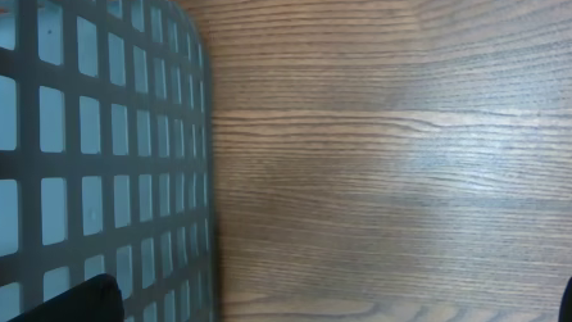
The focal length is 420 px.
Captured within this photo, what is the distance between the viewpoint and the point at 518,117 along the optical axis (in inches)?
12.55

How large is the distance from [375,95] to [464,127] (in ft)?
0.26

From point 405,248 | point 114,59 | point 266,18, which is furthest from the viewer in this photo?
point 266,18

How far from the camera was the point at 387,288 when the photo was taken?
347 mm

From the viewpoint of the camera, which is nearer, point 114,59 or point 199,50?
point 114,59

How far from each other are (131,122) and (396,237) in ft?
0.73

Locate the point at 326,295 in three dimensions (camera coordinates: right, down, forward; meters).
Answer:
(0.036, 0.116, 0.361)

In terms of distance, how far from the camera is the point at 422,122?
33.9cm

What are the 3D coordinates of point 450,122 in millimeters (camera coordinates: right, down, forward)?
(137, -32, 333)

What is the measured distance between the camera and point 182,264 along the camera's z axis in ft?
1.00

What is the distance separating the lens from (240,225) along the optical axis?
382 millimetres

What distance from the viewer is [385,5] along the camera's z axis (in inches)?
13.71

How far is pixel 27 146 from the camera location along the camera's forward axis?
16.2 cm

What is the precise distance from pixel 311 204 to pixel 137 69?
181 mm

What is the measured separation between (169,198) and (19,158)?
5.14 inches

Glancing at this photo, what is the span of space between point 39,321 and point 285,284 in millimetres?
309

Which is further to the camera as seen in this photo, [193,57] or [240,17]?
[240,17]

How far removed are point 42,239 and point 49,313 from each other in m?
0.11

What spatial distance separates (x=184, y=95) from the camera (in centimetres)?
32.1

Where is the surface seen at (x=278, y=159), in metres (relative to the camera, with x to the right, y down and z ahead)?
(-0.005, -0.001, 0.372)

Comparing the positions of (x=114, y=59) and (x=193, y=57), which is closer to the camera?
(x=114, y=59)

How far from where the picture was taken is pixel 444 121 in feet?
1.10

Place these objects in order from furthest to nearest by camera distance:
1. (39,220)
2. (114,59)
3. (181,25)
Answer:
1. (181,25)
2. (114,59)
3. (39,220)
